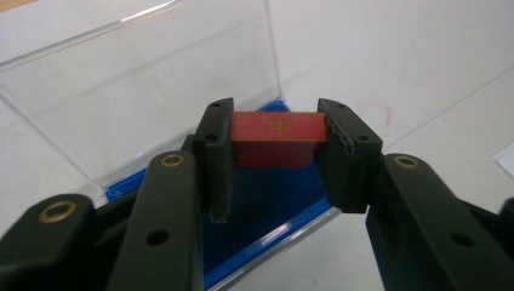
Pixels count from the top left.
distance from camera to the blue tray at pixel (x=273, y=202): 0.16 m
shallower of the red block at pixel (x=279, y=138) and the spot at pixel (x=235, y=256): the red block at pixel (x=279, y=138)
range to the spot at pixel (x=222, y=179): 0.08 m
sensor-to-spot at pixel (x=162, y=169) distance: 0.07 m
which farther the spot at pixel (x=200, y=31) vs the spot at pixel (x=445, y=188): the spot at pixel (x=200, y=31)
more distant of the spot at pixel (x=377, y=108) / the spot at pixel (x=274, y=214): the spot at pixel (x=377, y=108)
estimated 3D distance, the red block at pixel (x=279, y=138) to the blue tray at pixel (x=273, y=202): 0.08 m
